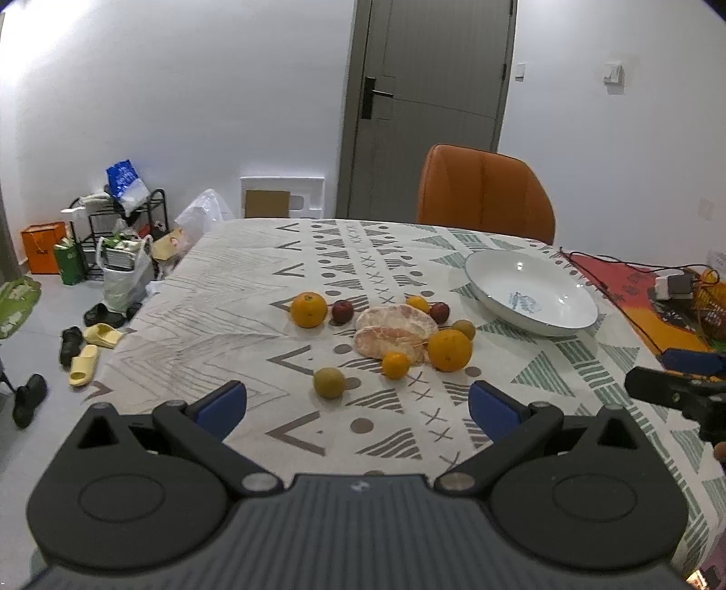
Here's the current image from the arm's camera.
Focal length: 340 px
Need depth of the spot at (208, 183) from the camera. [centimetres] Close to 165.9 cm.
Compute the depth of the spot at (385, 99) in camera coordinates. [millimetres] Around 1532 mm.
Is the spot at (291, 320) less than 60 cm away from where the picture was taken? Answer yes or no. yes
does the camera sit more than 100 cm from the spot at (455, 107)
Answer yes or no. yes
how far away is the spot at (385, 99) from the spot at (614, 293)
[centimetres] 149.0 cm or so.
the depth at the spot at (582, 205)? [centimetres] Depth: 110.3 cm.
